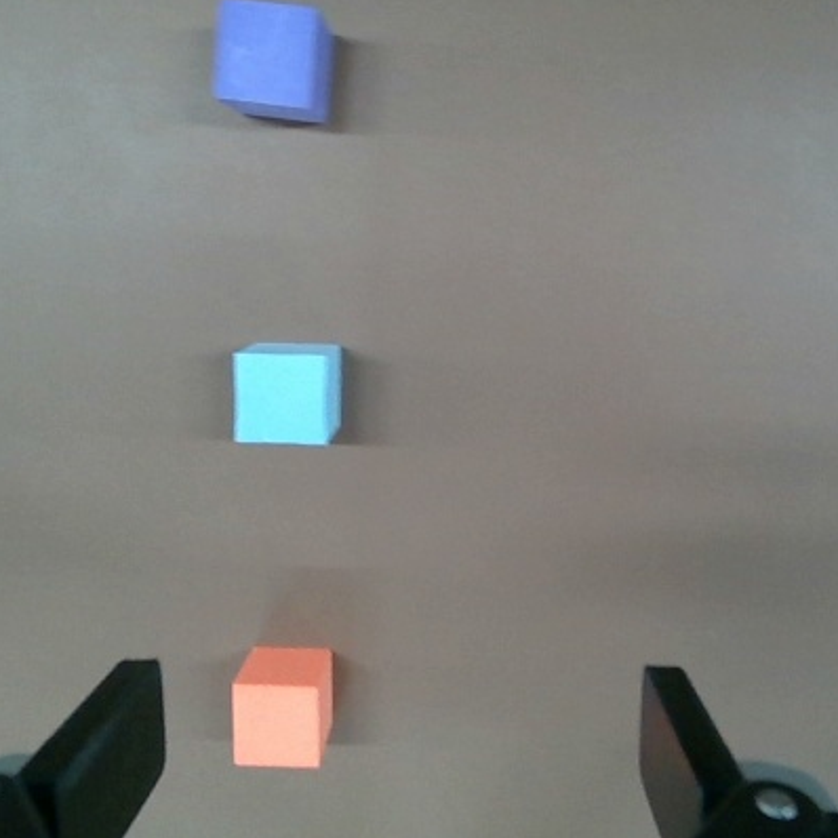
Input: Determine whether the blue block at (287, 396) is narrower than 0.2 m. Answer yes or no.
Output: Yes
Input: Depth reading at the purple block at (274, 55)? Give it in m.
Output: ~0.50 m
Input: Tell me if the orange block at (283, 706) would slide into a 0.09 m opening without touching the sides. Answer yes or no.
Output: Yes
